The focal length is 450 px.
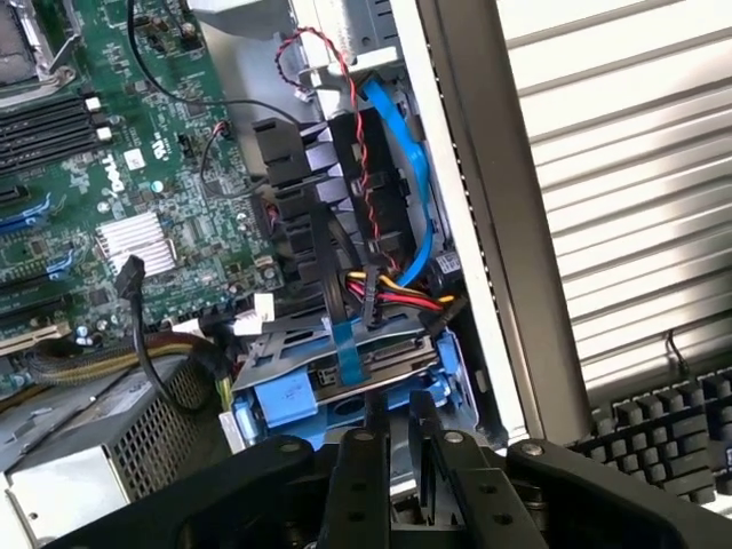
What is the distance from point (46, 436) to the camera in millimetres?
235

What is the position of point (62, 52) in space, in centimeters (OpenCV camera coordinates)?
(-19.7, -14.8, 28.9)

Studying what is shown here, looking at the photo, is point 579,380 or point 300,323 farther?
point 300,323

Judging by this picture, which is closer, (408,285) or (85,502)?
(85,502)

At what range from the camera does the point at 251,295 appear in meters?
0.35

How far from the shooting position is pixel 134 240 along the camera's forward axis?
12.96 inches

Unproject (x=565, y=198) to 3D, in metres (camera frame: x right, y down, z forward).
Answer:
(0.173, -0.070, 0.387)

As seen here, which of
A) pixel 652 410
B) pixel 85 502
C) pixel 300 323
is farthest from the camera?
pixel 652 410

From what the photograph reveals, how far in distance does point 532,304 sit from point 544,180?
0.693 feet

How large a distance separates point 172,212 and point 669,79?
0.42m

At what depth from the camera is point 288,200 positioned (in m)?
0.27

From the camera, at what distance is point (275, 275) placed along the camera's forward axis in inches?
13.80

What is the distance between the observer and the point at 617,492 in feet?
0.28

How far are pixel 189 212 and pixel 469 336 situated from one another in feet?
0.76

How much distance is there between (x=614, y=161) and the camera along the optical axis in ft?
1.26

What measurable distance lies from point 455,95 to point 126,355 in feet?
0.77

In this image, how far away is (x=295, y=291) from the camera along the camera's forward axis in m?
0.34

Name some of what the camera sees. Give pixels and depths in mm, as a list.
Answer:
- keyboard (653, 423): 385 mm
- case wall (482, 228): 204 mm
- disk (390, 352): 227 mm
